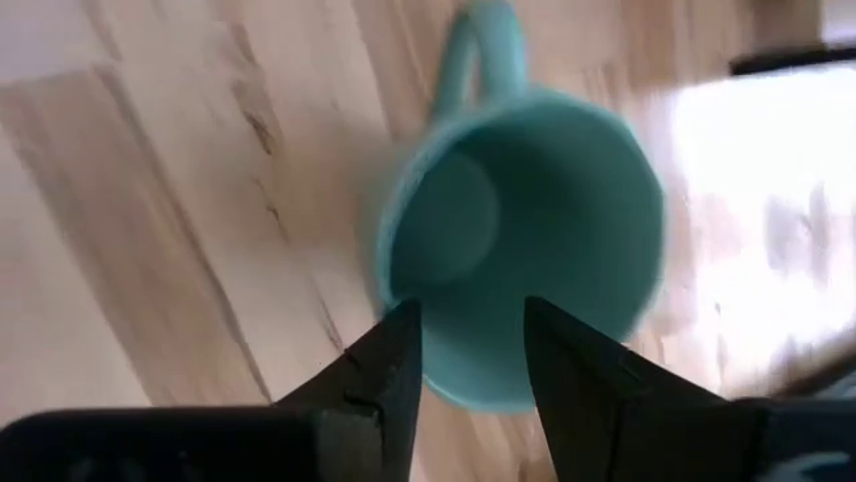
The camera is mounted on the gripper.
- fingertip distance (the green mug at (x=522, y=255)): 84 mm
